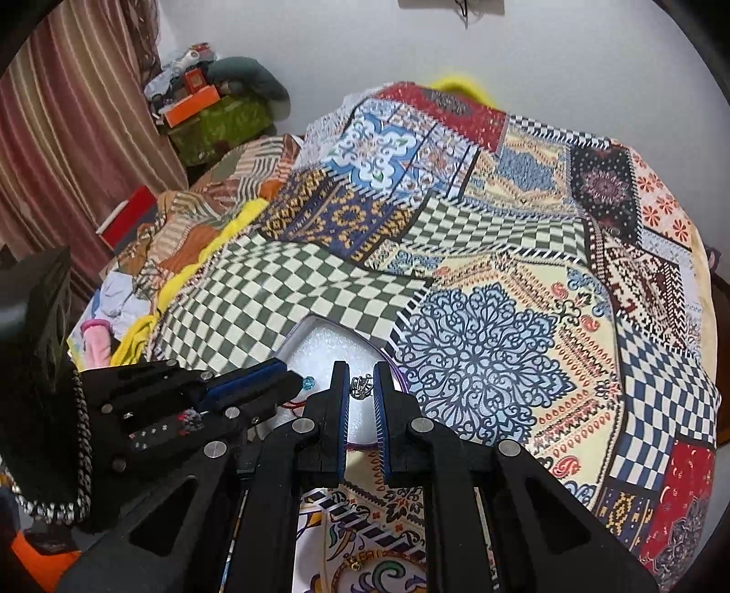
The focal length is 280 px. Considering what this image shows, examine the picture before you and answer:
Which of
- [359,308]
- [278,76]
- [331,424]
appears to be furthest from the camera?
[278,76]

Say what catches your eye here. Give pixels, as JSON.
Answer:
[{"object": "small silver ornament", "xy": [361, 386]}]

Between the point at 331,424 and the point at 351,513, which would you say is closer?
the point at 331,424

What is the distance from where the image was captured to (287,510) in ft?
0.165

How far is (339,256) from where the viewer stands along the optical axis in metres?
0.287

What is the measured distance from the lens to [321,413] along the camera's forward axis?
0.091m

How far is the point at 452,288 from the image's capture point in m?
0.217

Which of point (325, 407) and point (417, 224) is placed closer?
point (325, 407)

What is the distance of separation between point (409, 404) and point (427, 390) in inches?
3.73

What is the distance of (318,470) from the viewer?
0.222 feet

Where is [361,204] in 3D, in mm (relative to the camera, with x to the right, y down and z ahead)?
(7, -126, 351)

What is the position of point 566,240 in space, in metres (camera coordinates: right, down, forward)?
(0.209, -0.061, 0.218)

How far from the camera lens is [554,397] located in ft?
0.458

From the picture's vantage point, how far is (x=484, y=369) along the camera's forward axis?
0.554 ft

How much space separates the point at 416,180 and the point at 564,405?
1.063ft

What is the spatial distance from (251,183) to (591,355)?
87.9 centimetres

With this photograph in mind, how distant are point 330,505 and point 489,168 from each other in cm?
47.5

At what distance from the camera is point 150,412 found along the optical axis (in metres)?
0.112
